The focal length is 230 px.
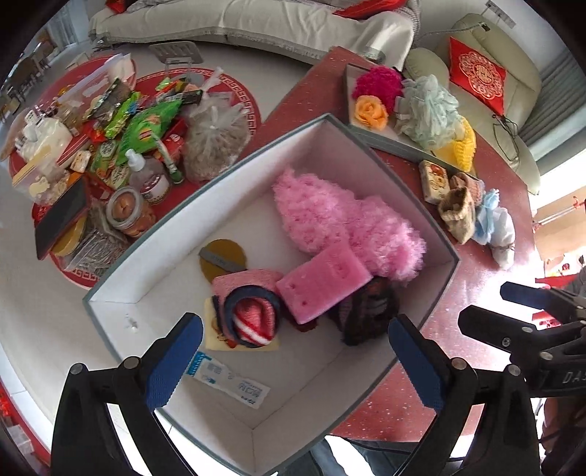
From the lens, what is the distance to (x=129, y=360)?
0.063 metres

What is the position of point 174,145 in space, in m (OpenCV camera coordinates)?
(-0.265, -0.231, 0.408)

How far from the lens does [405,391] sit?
0.242 m

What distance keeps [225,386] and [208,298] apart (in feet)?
0.338

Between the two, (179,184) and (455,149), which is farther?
(179,184)

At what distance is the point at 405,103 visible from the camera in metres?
0.280

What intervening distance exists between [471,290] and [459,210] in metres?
0.145

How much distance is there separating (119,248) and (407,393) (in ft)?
1.812

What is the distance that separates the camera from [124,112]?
350 mm

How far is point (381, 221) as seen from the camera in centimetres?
19.5

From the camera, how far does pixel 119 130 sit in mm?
355

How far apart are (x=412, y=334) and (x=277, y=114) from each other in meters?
0.343

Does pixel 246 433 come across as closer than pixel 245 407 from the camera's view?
Yes

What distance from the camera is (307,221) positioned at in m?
0.214

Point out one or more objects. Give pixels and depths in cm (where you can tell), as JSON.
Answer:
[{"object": "cream armchair", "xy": [513, 91]}, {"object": "pale tiled floor", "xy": [33, 293]}, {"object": "red cushion", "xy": [479, 78]}, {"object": "round red mat", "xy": [238, 91], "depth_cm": 54.5}, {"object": "beige throw", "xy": [256, 21]}]

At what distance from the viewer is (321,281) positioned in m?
0.188

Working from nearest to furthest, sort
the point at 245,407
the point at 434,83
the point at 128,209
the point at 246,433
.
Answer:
the point at 246,433 → the point at 245,407 → the point at 434,83 → the point at 128,209

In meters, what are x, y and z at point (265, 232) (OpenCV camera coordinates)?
(-0.034, -0.021, 0.258)
